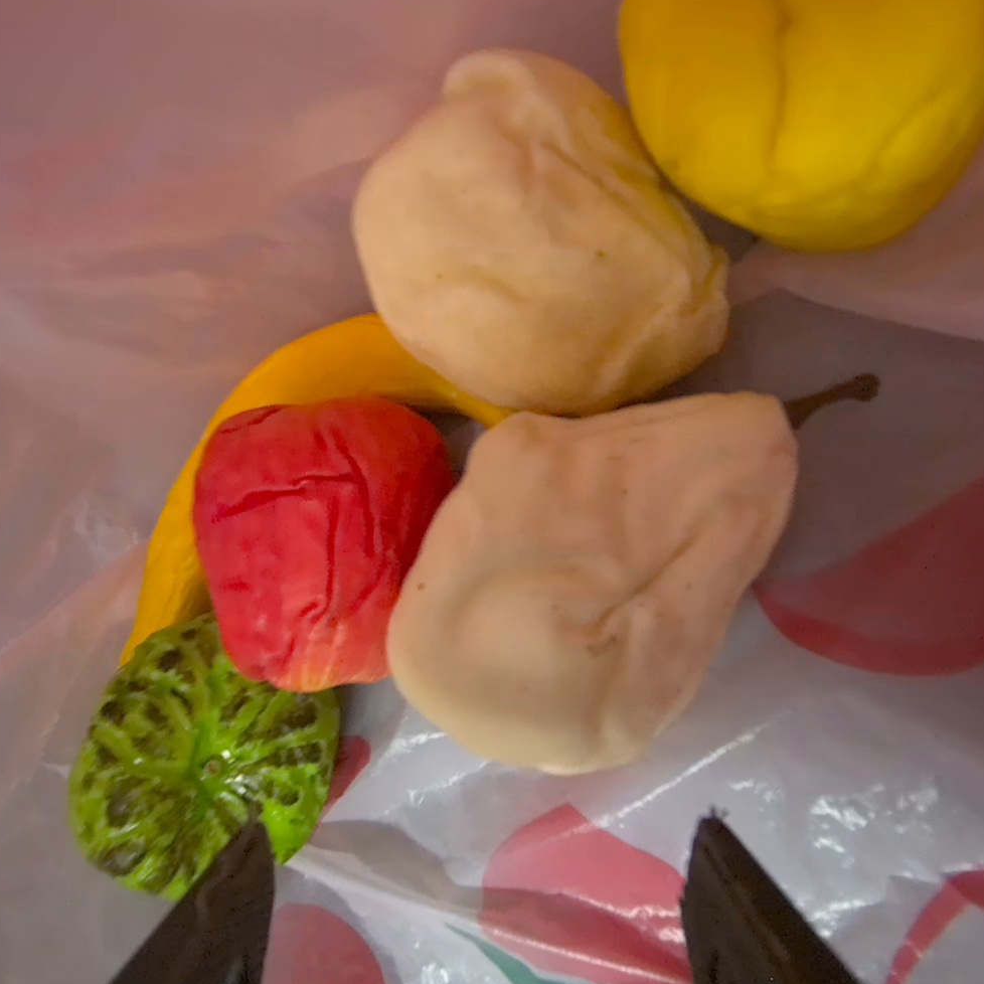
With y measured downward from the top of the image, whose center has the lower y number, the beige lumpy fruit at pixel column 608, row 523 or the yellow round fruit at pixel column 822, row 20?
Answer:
The yellow round fruit
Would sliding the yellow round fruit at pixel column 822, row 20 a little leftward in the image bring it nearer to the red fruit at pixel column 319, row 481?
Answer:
Yes
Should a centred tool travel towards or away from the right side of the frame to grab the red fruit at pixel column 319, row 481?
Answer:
Away from
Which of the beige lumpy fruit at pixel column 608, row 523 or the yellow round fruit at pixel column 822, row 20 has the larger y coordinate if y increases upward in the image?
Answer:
The yellow round fruit
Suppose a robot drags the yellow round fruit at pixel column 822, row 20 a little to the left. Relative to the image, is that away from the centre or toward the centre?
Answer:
Toward the centre
